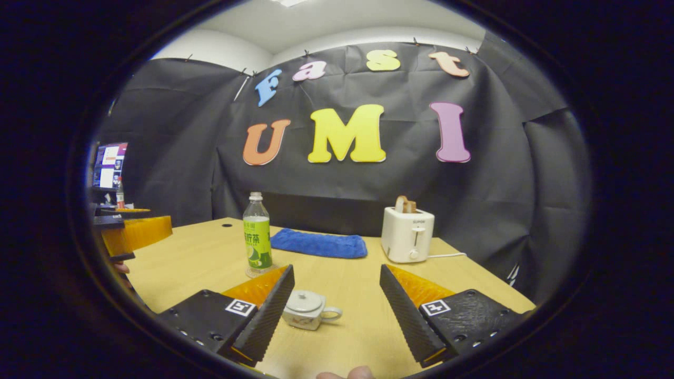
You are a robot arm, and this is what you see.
The spot at pixel (x=309, y=97) and the spot at pixel (x=407, y=261): which of them is farther from the lens?
Answer:
the spot at pixel (x=309, y=97)
How far does the camera sit from the spot at pixel (x=399, y=84)?
Answer:
around 64 centimetres
Depth check: is the spot at pixel (x=267, y=105) in front of the spot at pixel (x=389, y=136) from the camera's point of view? (yes/no)
Answer:
no
